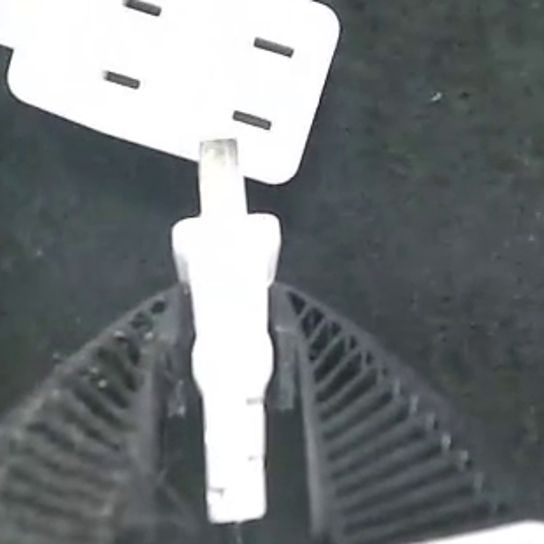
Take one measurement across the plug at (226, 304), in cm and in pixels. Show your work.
Actual span ≈ 5.7 cm
Opposite edges: (226, 146), (226, 522)
Span in the image = 522 − 146 = 376 px
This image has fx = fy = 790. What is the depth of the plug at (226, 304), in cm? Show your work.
Depth = focal length × actual span / span in the image = 790 × 5.7 / 376 = 12.0 cm
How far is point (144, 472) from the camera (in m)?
0.09
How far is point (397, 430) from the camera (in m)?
0.10
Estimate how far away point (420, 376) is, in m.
0.15
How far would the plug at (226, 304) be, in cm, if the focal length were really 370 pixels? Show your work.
Depth = focal length × actual span / span in the image = 370 × 5.7 / 376 = 5.6 cm
